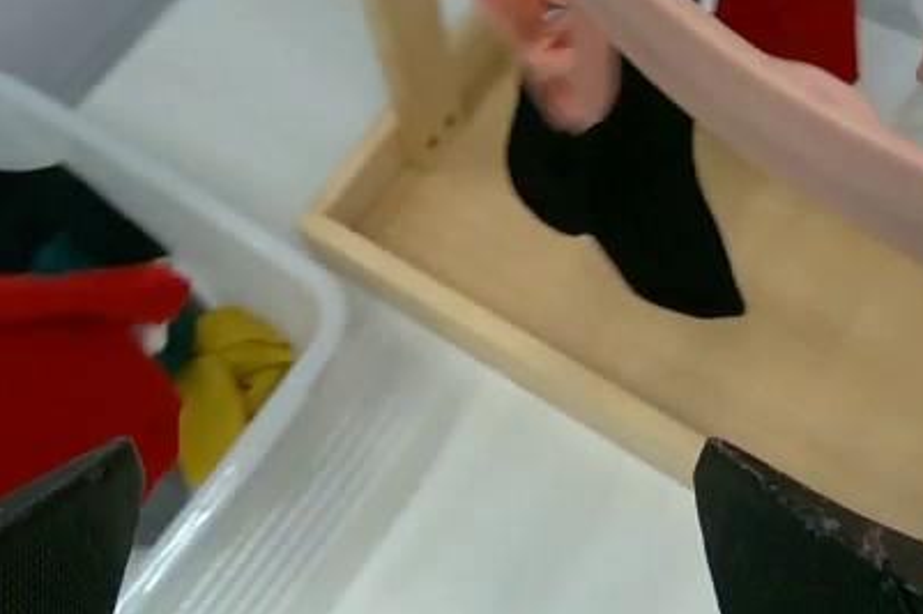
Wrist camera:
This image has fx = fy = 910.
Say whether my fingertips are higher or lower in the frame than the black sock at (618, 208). lower
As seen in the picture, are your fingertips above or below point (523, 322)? below
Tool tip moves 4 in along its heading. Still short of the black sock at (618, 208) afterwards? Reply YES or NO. YES
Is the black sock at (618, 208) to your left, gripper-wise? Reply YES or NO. NO
